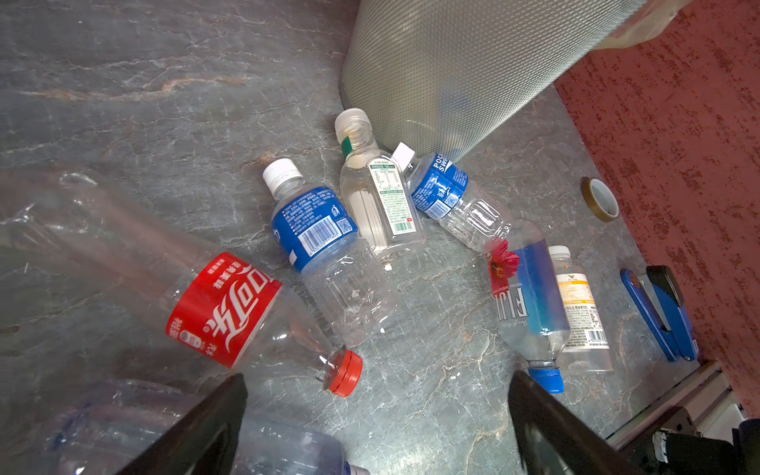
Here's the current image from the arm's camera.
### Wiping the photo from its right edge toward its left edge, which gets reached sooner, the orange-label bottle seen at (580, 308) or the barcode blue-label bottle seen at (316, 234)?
The orange-label bottle

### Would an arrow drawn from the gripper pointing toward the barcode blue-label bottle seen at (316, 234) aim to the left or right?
Left

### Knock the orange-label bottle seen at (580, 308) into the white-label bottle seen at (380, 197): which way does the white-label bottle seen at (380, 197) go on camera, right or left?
Left

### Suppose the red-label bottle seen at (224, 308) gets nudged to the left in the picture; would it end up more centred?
No

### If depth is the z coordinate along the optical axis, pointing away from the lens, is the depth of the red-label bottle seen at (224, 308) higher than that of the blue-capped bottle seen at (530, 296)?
No

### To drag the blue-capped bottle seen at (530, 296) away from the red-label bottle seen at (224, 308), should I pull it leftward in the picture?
No

